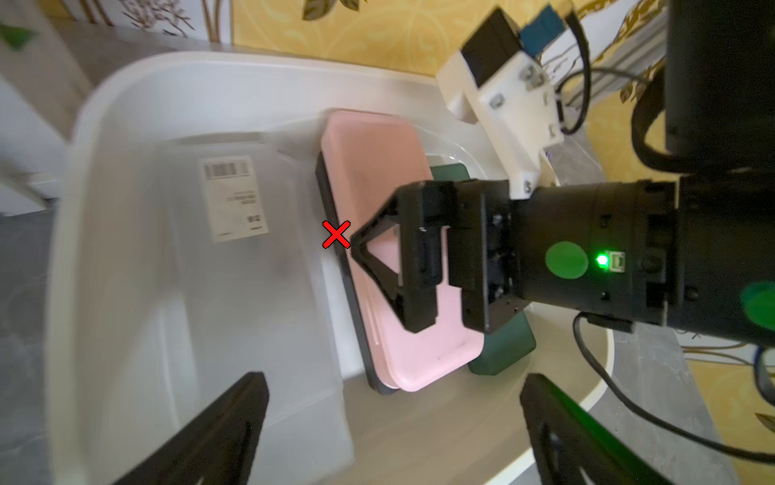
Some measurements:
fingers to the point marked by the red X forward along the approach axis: 139 mm.
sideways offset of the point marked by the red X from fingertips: Left 44 mm.
